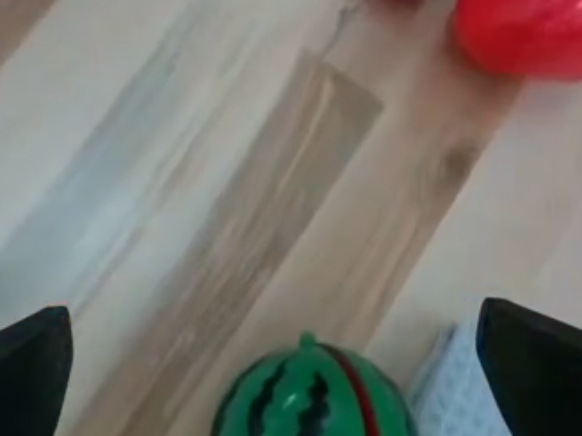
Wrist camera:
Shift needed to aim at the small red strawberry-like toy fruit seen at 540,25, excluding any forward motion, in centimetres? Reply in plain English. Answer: To line the gripper up with the small red strawberry-like toy fruit seen at 540,25, it should move 10.7 centimeters to the right and 5.4 centimeters up.
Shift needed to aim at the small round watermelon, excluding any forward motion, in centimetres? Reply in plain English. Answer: To line the gripper up with the small round watermelon, it should move 1.7 centimeters to the right and 5.5 centimeters down.
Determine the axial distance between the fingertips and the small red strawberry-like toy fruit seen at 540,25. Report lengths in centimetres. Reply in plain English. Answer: Only counting the approach direction, the small red strawberry-like toy fruit seen at 540,25 is forward of the fingertip plane by 12.7 centimeters.
